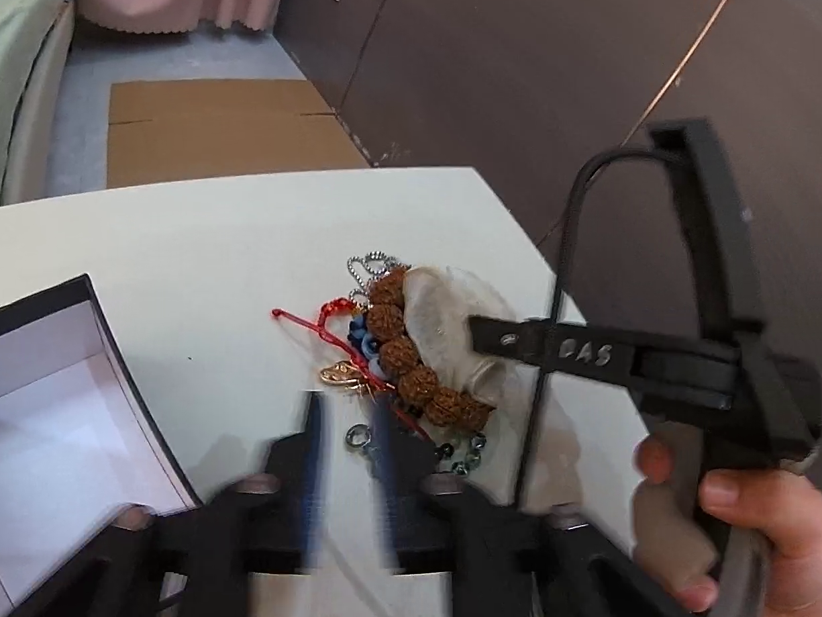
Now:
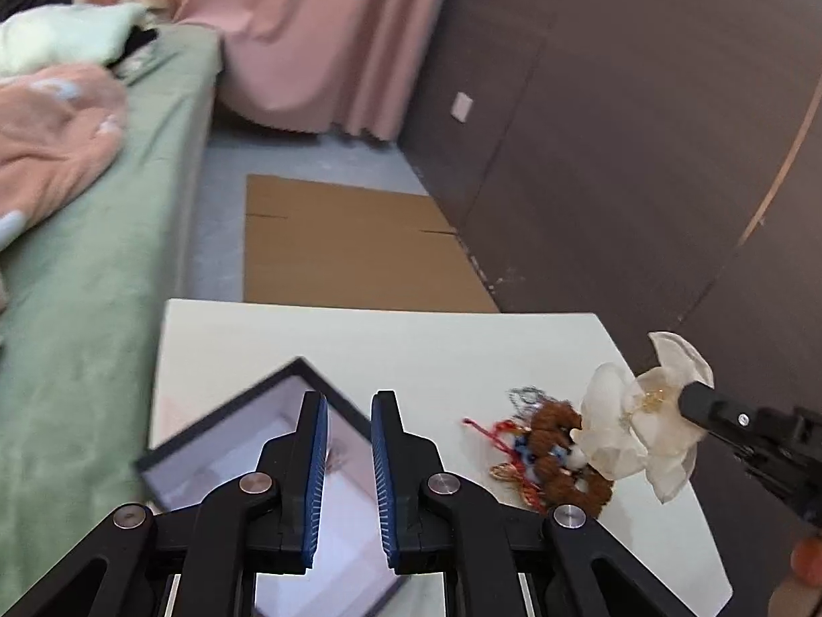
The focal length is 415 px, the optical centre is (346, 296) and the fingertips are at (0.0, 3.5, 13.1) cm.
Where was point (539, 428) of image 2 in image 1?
[381, 302]
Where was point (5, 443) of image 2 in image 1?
out of view
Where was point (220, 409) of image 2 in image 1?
out of view
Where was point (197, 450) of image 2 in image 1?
out of view
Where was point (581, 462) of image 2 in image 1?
[438, 343]
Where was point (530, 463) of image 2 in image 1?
[373, 352]
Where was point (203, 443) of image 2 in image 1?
out of view
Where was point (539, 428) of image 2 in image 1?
[380, 303]
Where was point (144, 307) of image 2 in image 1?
out of view
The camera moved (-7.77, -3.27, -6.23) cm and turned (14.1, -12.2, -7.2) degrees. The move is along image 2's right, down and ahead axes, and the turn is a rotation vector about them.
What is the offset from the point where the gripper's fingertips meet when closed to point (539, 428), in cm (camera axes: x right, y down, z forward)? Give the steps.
Same point in image 1: (381, 302)
Lens distortion: too large to triangulate
Depth by eye ≈ 25.3 cm
Right of the camera ≈ 13.3 cm
Down from the camera ≈ 9.1 cm
From the fingertips = (right, down, depth) − fingertips = (13.3, 9.1, 25.3) − (0.0, 3.5, 13.1) = (13.3, 5.6, 12.2) cm
Is that point where the fingertips would close? no
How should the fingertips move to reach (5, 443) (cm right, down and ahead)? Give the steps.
Same point in image 1: out of view, so can't triangulate
Depth by eye ≈ 17.6 cm
Right of the camera ≈ -20.8 cm
Down from the camera ≈ 8.9 cm
From the fingertips = (right, down, depth) − fingertips = (-20.8, 8.9, 17.6) − (0.0, 3.5, 13.1) = (-20.8, 5.4, 4.5) cm
Is that point where the fingertips would close? no
